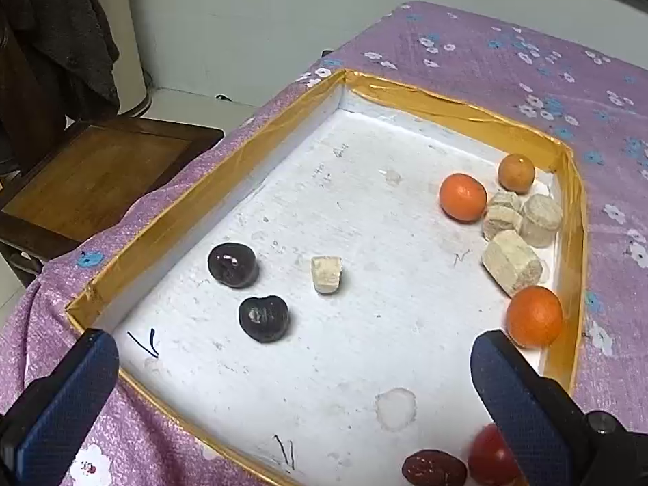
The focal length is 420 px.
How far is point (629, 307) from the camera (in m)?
0.220
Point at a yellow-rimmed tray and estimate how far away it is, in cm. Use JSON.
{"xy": [342, 175], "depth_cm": 31.4}
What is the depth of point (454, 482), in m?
0.153
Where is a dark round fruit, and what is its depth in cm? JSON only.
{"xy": [232, 264], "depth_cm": 22.6}
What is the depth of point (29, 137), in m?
0.760
